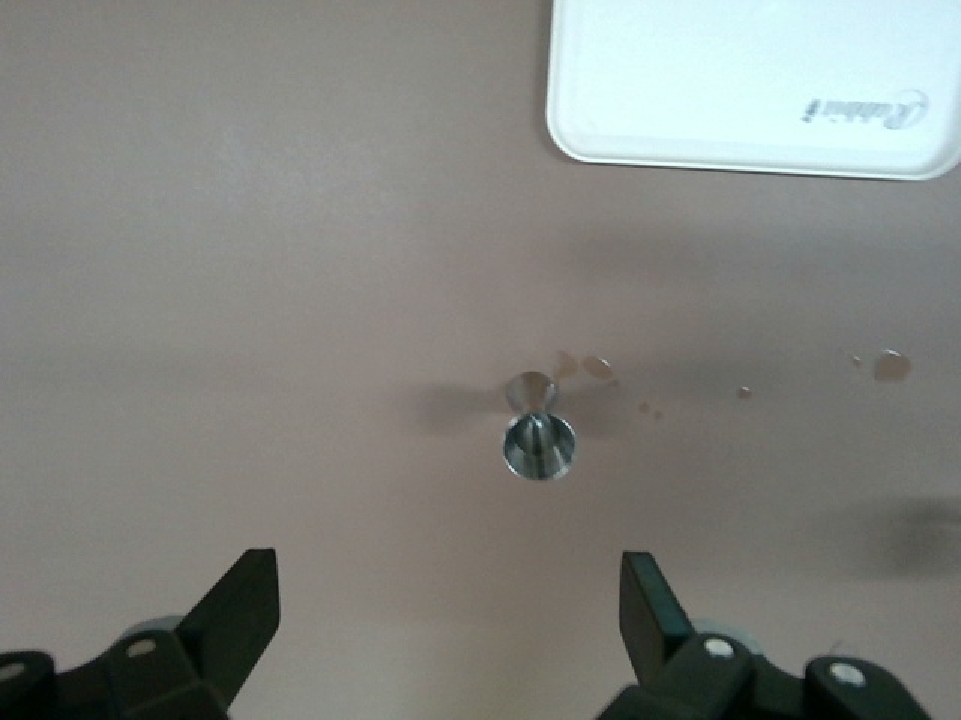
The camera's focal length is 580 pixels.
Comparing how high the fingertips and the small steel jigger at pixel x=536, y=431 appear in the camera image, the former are lower.
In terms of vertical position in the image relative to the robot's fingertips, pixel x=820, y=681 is further down.
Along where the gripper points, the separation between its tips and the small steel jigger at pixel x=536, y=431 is 20.5 centimeters.
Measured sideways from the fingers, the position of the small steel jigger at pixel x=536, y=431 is 4.2 centimeters right.
